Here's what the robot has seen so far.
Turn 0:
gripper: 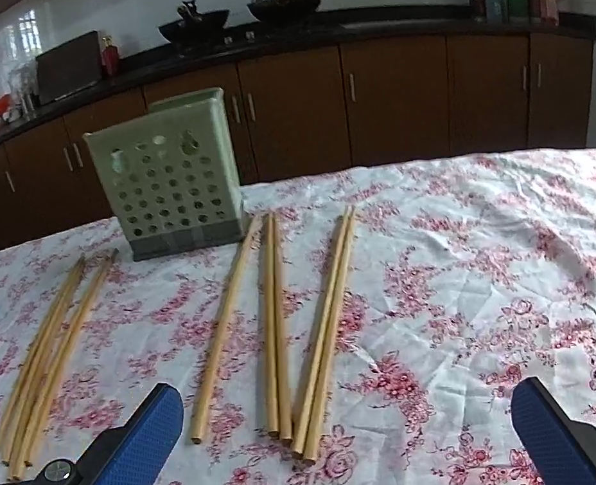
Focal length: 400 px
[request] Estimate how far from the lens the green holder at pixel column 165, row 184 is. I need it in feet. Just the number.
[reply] 1.2
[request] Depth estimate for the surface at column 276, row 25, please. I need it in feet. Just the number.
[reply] 4.9
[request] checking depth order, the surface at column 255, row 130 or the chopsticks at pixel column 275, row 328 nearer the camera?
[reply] chopsticks at pixel column 275, row 328
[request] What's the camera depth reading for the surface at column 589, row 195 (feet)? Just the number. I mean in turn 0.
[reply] 1.2
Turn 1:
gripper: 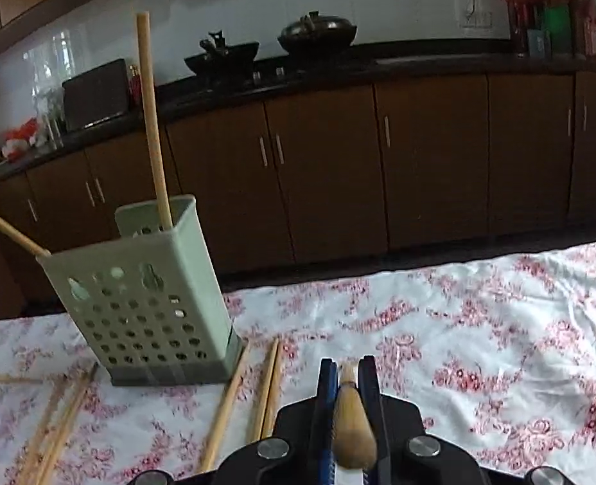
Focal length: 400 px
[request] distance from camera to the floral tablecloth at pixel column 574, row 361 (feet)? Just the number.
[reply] 0.8
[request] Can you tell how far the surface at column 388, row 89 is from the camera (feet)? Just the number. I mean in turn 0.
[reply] 4.6
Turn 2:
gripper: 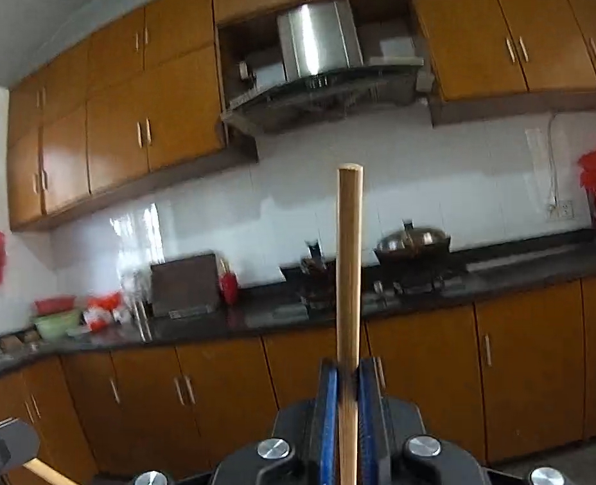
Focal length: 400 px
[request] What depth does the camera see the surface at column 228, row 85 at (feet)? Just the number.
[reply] 5.7
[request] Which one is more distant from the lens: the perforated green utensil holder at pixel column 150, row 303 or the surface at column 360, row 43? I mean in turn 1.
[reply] surface at column 360, row 43
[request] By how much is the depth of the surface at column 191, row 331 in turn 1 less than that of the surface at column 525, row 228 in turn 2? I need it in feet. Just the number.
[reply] 4.6
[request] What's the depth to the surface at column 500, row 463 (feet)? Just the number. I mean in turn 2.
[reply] 3.9
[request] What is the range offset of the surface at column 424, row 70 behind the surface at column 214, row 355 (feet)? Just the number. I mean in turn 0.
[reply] 3.7
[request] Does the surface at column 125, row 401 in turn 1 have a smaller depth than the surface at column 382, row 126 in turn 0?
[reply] Yes.
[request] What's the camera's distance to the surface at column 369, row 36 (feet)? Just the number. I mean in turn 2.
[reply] 6.1
